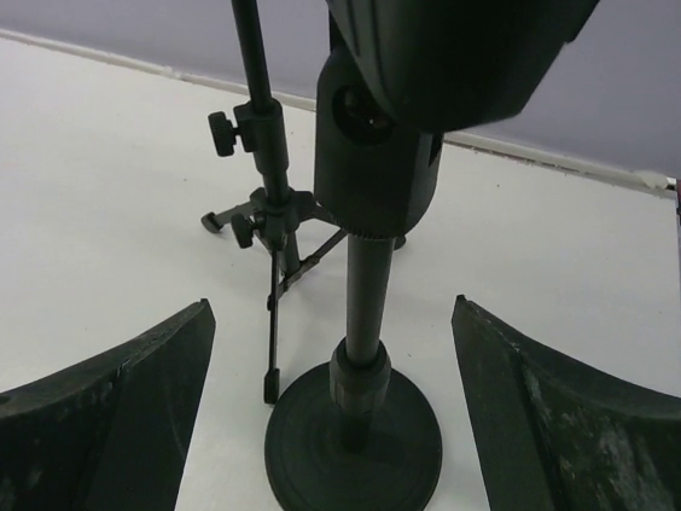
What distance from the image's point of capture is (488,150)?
1.487 feet

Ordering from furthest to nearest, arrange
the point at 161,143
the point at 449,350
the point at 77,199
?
the point at 161,143 > the point at 77,199 > the point at 449,350

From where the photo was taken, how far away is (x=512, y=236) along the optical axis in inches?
15.44

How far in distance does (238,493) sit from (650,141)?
0.437 metres

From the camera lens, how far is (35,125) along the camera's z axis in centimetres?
47.2

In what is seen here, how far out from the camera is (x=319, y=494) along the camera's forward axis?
0.899 ft

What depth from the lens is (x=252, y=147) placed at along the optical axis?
24.1cm

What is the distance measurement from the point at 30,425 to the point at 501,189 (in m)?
0.410

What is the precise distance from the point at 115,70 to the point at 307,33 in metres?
0.231

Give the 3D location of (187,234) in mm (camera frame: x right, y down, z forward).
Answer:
(-126, -17, 395)

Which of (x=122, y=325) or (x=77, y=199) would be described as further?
(x=77, y=199)

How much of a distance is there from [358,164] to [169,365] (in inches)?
2.85

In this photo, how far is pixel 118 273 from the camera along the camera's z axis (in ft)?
1.228

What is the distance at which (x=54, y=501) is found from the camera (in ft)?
0.240

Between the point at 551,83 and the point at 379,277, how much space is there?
362 mm

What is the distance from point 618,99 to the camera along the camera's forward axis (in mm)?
393

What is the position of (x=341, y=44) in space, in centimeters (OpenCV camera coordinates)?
(0.0, -3.2, 7.1)

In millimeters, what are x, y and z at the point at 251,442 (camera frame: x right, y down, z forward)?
(-56, 119, 302)

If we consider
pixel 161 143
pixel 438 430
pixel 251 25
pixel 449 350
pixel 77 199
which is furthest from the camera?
pixel 161 143

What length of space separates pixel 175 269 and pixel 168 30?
0.279 meters

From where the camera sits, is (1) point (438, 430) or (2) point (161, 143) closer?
(1) point (438, 430)

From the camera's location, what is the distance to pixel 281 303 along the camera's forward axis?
0.358 metres

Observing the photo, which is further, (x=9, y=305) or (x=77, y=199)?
(x=77, y=199)
